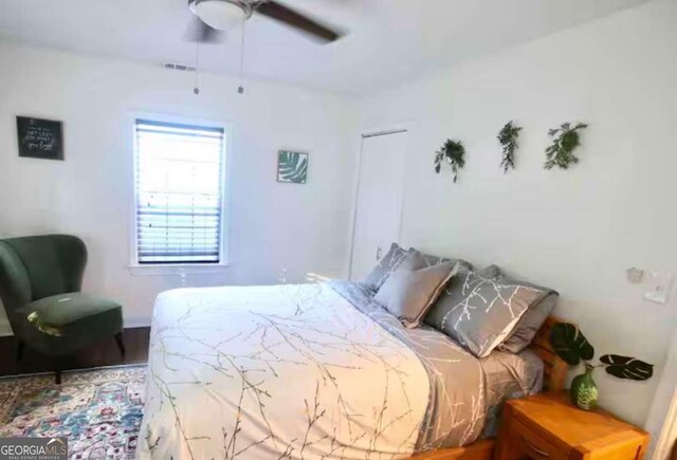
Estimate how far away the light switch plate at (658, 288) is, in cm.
166.6
